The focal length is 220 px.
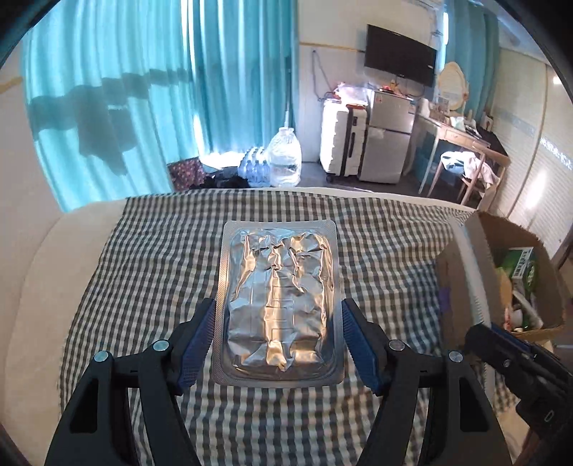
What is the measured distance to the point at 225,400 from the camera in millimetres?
240

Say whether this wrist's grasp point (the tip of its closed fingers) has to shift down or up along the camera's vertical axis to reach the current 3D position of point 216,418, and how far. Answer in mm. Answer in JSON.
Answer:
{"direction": "down", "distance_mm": 190}

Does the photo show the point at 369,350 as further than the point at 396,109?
No

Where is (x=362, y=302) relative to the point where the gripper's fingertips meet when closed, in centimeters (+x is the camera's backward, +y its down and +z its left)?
(-19.8, 5.5, -13.6)

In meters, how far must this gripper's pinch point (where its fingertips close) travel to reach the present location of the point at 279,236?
0.04

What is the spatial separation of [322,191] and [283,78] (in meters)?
1.64

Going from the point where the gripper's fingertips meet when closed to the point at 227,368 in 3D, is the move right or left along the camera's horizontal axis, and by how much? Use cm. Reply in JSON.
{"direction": "left", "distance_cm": 2.5}

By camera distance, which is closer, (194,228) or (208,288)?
(208,288)

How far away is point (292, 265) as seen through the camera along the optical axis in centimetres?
12.2

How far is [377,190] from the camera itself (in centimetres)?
168.1

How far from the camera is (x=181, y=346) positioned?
7.6 centimetres

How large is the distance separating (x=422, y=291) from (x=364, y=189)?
1519mm

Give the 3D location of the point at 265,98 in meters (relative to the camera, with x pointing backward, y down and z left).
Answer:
(-1.645, -1.305, 0.106)

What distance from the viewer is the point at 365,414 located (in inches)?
8.57

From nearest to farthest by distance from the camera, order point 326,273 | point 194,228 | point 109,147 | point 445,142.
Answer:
point 326,273
point 194,228
point 109,147
point 445,142

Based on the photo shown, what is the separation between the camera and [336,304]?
11.6 centimetres

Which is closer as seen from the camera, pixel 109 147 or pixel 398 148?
pixel 109 147

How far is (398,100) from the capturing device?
1.21m

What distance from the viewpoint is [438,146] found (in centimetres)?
136.1

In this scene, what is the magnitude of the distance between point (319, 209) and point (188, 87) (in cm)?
182.0

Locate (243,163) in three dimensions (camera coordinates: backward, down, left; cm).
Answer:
(-158.9, -63.0, 26.1)

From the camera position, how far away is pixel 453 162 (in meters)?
1.20

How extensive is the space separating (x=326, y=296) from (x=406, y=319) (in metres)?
0.28

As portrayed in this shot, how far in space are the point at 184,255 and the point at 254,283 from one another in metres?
0.32

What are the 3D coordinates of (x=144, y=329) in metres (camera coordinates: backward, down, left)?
(-0.302, 0.140, 0.224)

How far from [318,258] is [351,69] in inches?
79.55

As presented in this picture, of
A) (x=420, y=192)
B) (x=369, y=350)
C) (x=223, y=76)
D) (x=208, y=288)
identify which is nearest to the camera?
(x=369, y=350)
